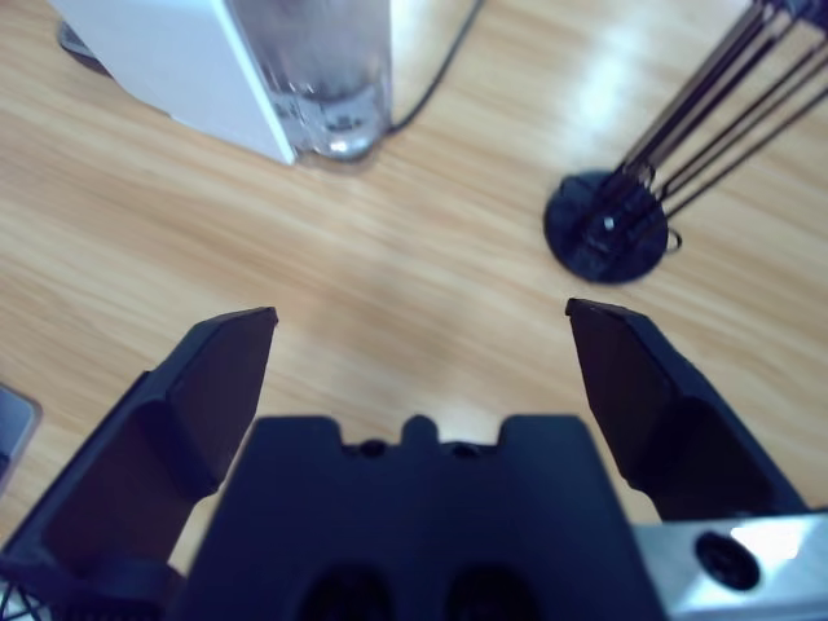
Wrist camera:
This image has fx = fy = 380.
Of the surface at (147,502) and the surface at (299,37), the surface at (299,37) is lower.
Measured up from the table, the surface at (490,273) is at 0.0 inches.
